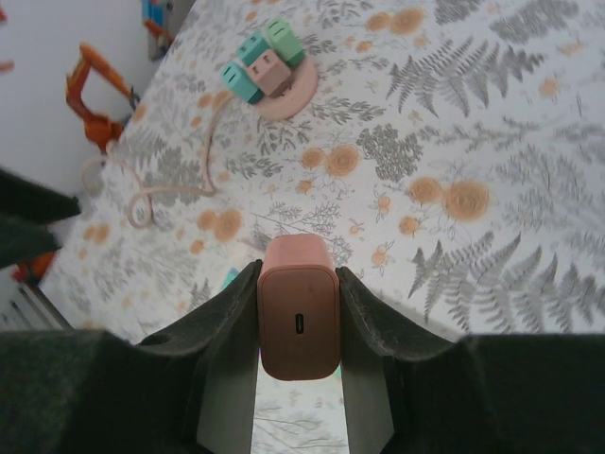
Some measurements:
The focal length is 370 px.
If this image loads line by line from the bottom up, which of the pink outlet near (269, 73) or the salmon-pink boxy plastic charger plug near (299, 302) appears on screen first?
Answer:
The salmon-pink boxy plastic charger plug
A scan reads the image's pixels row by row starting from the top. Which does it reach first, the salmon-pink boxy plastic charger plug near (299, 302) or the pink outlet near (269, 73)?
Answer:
The pink outlet
